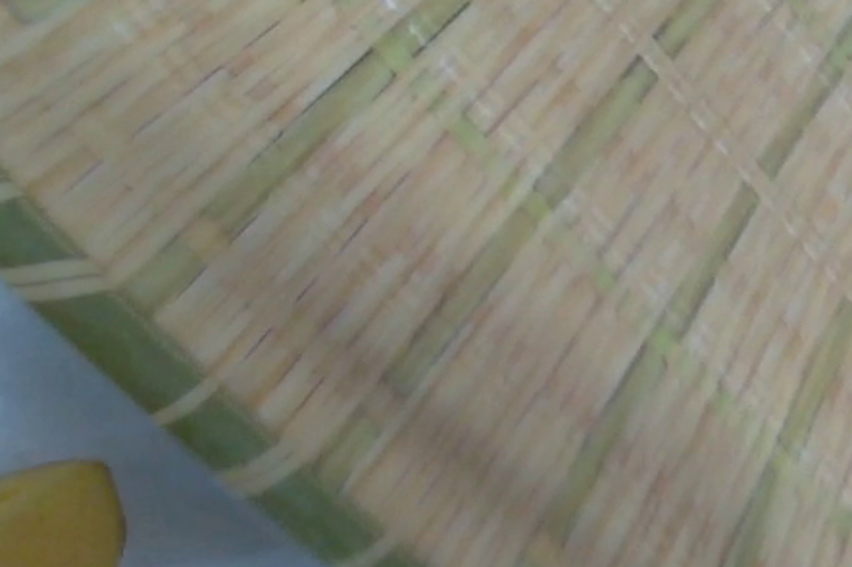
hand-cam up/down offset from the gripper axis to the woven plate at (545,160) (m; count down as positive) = -0.026
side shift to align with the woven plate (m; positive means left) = -0.008
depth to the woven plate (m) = 0.130
